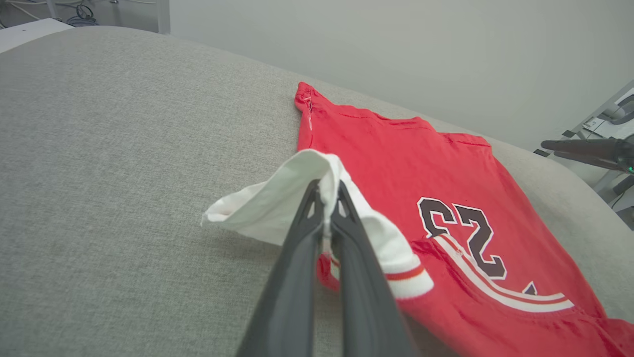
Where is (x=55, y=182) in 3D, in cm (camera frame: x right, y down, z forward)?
(-18.0, 0.8, 15.8)

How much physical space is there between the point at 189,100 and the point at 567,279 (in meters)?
0.447

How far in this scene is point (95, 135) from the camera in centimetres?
19.2

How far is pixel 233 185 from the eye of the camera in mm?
199

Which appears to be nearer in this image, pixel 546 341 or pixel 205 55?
pixel 546 341

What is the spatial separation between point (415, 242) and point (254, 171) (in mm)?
155

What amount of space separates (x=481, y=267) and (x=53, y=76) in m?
0.457

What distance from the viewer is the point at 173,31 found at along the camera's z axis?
578 mm

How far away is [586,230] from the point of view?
35.1 cm

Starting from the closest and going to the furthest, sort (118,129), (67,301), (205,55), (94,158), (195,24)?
(67,301)
(94,158)
(118,129)
(205,55)
(195,24)

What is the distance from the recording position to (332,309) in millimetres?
164

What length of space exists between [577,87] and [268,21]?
839 mm

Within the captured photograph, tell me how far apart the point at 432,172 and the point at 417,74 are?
0.427 m

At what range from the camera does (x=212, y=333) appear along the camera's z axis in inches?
5.36

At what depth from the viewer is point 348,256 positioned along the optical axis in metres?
0.071

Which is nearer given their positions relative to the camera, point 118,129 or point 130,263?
point 130,263

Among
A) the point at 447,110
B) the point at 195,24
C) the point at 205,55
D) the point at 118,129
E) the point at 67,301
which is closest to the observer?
the point at 67,301

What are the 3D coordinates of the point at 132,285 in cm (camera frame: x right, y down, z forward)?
(-10.8, 6.7, 13.7)

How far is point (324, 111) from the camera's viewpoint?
0.302 meters

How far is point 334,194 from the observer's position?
0.308ft

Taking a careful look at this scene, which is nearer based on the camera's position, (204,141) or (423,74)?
(204,141)

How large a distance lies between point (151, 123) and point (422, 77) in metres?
0.628

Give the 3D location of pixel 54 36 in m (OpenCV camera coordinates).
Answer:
(-0.336, -0.170, 0.287)
